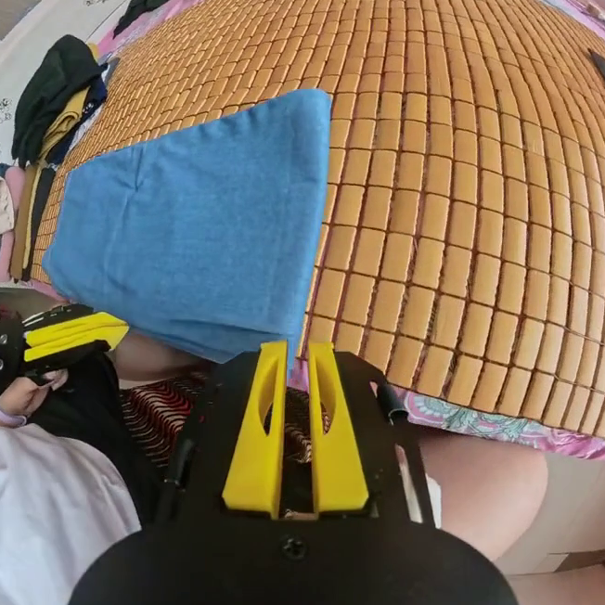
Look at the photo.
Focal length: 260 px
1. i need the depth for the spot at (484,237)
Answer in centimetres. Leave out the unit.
18
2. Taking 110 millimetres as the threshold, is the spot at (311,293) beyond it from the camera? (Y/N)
Y
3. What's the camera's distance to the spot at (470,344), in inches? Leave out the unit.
7
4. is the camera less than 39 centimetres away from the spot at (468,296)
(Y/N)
Y
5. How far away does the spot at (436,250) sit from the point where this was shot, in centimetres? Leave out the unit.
19
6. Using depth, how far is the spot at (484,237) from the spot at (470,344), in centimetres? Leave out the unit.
9
